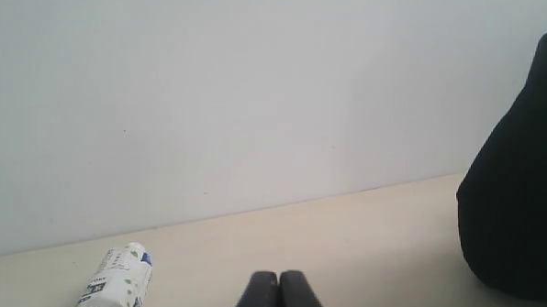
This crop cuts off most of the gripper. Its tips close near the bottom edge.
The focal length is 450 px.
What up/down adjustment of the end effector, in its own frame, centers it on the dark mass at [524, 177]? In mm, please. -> It's 43 millimetres down in the gripper's frame.
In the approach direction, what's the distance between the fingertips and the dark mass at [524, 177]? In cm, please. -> Approx. 21.2 centimetres.
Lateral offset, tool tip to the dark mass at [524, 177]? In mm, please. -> Approximately 183 millimetres to the right.
